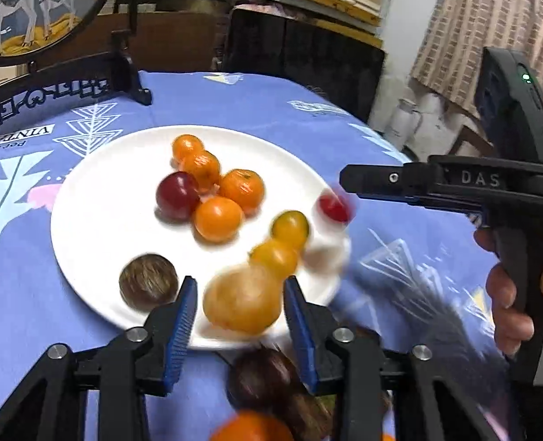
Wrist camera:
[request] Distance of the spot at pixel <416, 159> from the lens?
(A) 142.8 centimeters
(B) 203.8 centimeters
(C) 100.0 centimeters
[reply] A
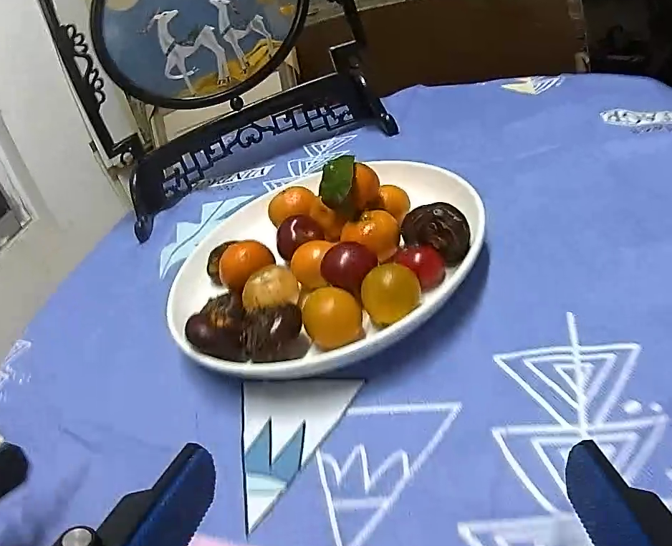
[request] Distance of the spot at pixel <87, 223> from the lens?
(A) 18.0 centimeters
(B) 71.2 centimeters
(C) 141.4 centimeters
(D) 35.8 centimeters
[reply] C
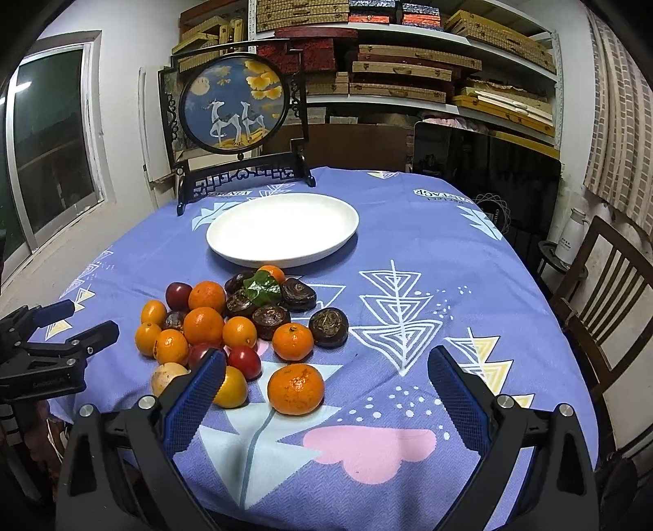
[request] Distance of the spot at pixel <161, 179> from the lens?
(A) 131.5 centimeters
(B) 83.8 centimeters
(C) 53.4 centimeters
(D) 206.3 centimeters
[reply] A
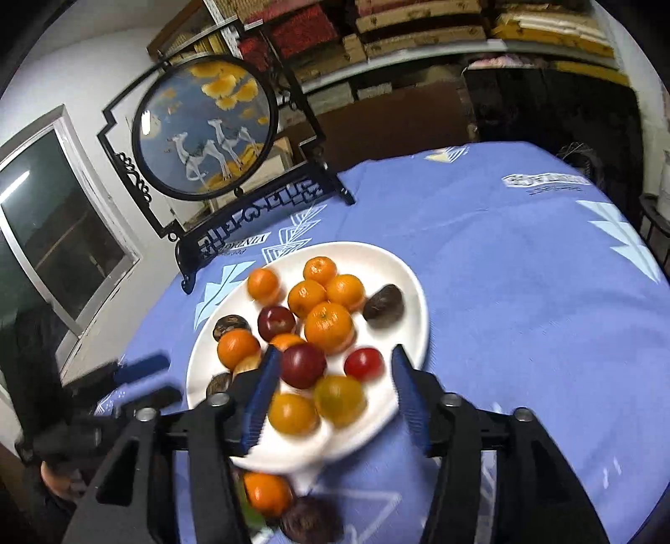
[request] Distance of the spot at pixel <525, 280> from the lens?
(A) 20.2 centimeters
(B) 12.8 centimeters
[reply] A
